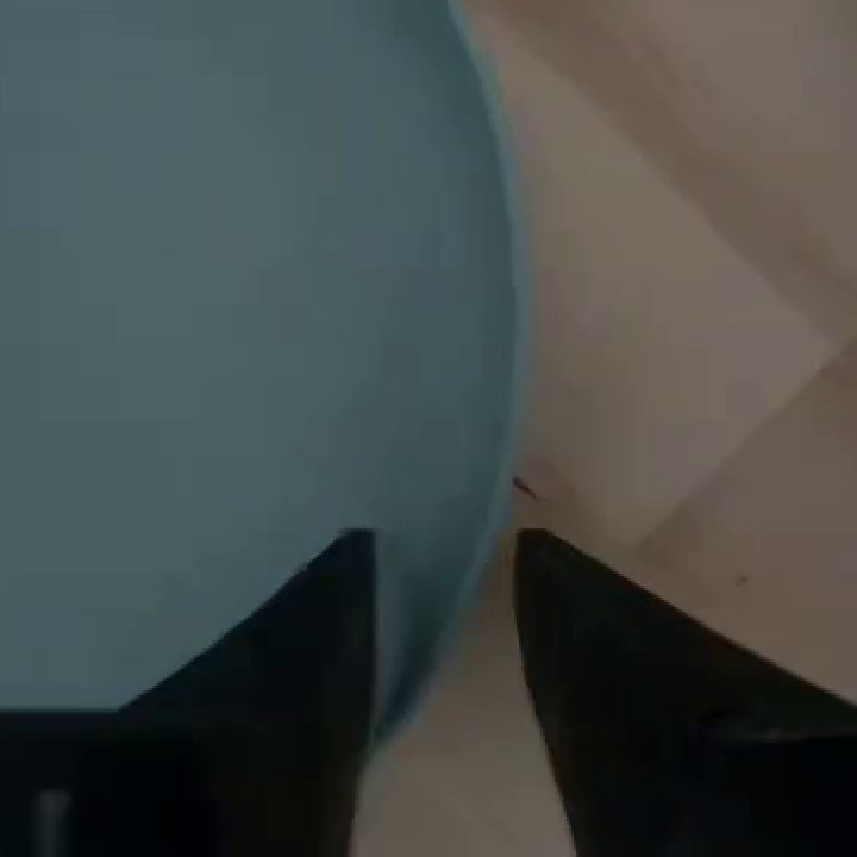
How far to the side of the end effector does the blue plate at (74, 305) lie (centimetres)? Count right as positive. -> -6.0
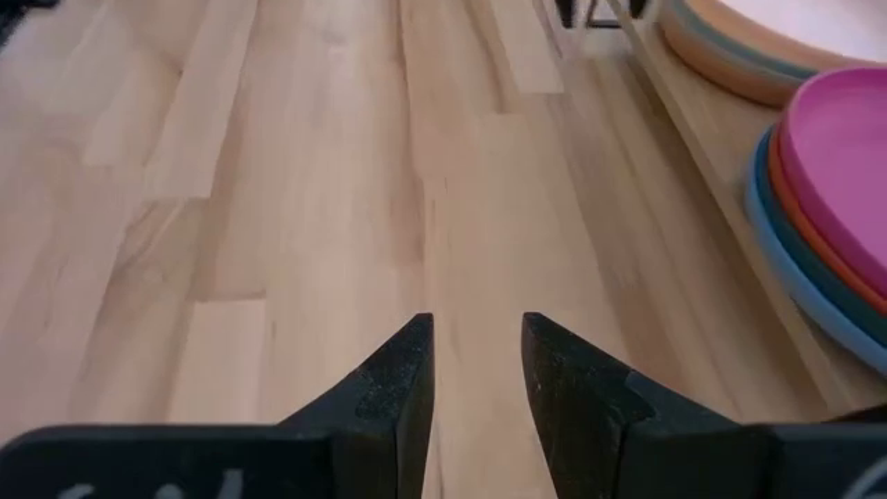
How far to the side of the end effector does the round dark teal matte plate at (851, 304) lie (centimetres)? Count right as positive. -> +15.5
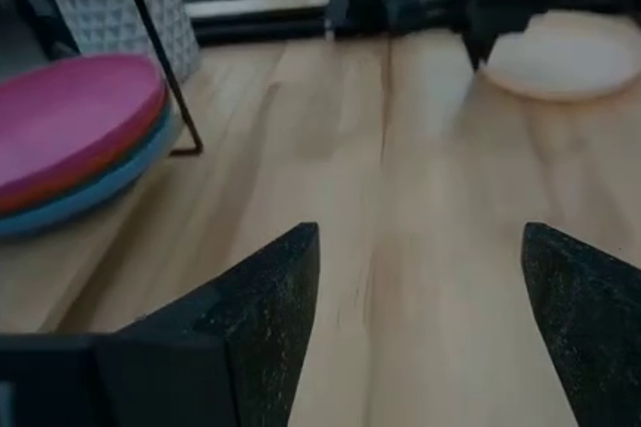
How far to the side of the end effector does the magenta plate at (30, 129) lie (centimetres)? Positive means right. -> -30.8
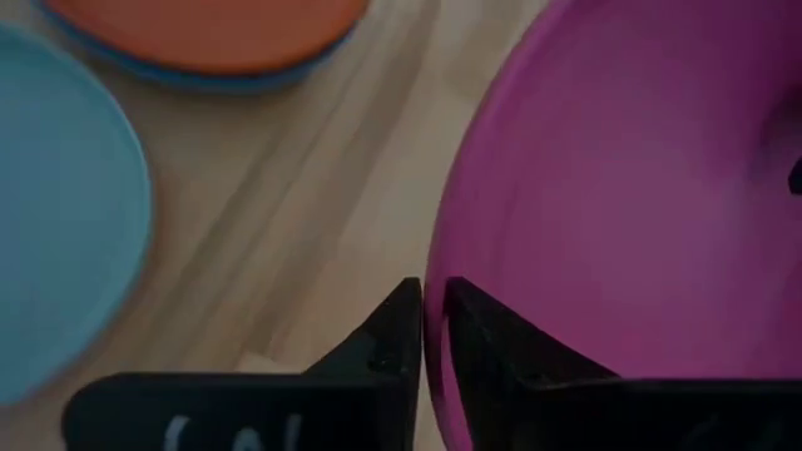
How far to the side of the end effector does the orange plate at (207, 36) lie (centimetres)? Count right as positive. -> -11.5
